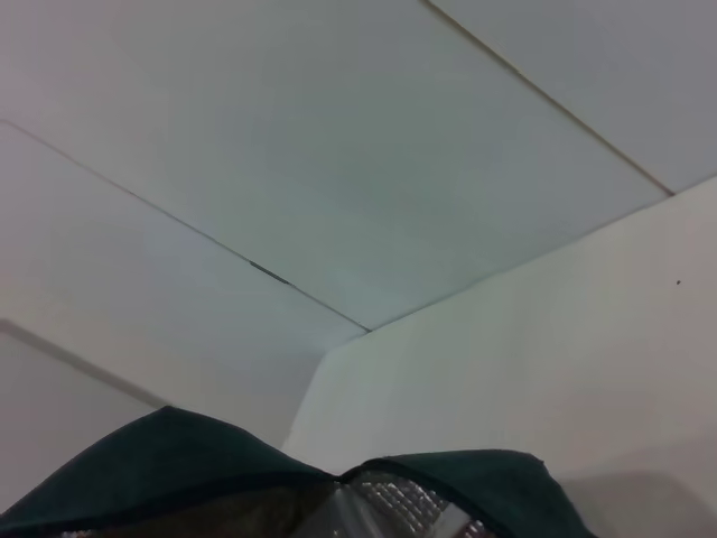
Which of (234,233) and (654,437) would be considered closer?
(654,437)

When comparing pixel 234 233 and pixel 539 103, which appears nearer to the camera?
pixel 539 103

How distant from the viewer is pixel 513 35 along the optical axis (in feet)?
1.145

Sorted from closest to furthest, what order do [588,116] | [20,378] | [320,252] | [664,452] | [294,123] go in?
[664,452], [588,116], [294,123], [320,252], [20,378]

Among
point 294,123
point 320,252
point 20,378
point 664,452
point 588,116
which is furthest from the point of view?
point 20,378

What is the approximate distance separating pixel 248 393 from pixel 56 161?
486 mm

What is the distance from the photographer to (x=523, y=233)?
49.2 cm

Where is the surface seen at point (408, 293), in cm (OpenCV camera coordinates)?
(3.8, 2.0, 61.6)

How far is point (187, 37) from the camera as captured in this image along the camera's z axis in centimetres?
41.6

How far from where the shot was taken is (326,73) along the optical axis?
40.8cm

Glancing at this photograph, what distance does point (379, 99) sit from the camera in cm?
41.4

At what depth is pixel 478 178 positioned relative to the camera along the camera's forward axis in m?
0.452

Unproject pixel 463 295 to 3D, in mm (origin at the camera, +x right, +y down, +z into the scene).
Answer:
(84, 21, 589)

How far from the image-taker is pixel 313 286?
652 mm

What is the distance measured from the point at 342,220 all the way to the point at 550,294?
171 millimetres

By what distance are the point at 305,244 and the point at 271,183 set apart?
83 mm

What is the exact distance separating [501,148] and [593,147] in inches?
2.12

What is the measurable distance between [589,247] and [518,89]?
14.1 centimetres

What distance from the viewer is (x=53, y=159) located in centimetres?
59.0

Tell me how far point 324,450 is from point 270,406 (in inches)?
13.95

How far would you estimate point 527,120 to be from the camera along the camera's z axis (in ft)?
1.299

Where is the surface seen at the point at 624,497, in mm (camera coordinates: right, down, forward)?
(122, 107, 324)
